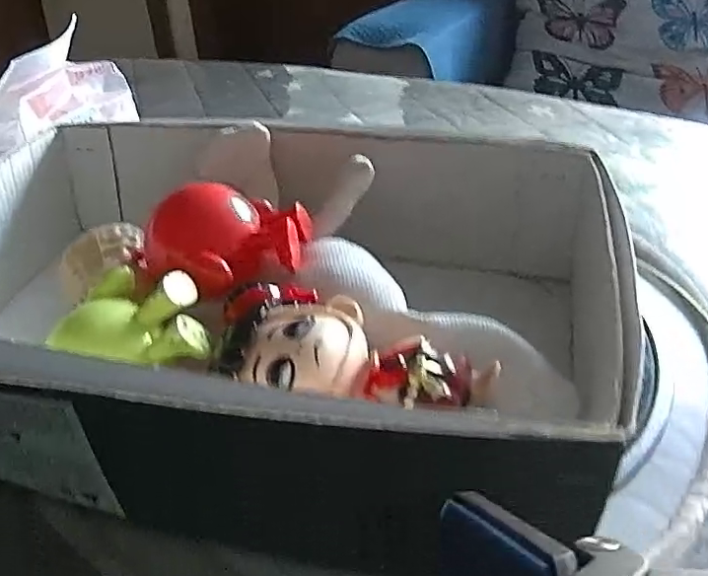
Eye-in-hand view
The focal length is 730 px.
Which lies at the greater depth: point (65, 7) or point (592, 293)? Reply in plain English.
Point (65, 7) is more distant.
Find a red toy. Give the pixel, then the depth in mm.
(211, 230), 266 millimeters
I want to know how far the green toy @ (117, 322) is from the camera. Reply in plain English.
I'd estimate 234 millimeters.
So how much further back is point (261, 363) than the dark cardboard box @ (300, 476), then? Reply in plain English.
Looks like 31 millimeters.
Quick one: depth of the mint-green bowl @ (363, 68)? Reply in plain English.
The camera can't see the mint-green bowl from here.
